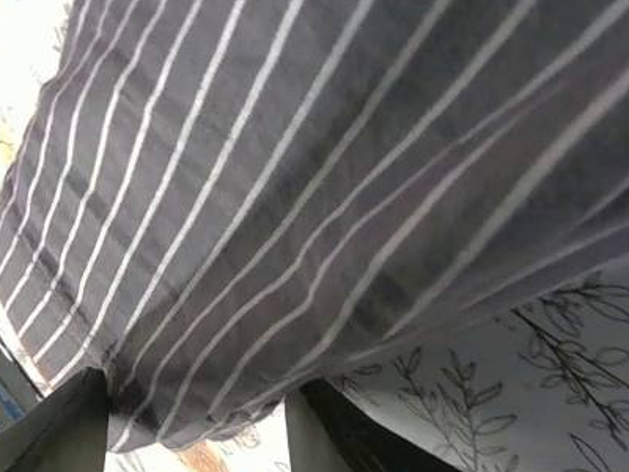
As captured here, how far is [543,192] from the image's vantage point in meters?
0.084

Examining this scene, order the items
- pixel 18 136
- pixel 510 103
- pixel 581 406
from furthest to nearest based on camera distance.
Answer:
pixel 18 136 > pixel 581 406 > pixel 510 103

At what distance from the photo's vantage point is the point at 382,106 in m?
0.098

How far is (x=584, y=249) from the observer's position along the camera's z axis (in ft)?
0.291

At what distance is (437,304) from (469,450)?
1.82 inches

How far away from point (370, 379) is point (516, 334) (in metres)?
0.037

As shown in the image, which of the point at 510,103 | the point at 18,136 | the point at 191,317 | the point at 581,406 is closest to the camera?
the point at 510,103

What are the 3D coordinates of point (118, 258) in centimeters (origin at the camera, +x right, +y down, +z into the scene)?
(-4.2, 0.5, 14.1)

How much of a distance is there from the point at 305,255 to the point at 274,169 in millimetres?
15

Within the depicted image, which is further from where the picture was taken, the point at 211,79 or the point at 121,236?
the point at 121,236

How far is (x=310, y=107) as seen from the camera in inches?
4.18

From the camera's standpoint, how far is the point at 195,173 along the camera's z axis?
125mm

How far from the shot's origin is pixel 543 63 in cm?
8.4

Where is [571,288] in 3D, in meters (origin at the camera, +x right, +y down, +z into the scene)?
(0.035, 0.008, 0.100)

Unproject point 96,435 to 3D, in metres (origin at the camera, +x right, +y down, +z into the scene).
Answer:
(-0.042, 0.038, 0.123)

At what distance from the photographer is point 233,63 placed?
11.4 cm

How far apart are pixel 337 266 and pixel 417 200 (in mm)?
18

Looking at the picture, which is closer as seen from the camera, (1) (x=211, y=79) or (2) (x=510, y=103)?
(2) (x=510, y=103)

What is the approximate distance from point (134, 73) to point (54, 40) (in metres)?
0.040

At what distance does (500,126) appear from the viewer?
8.7cm

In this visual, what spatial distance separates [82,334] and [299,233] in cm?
7.1

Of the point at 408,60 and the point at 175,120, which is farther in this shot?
the point at 175,120

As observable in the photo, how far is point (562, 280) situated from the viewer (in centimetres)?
9.4
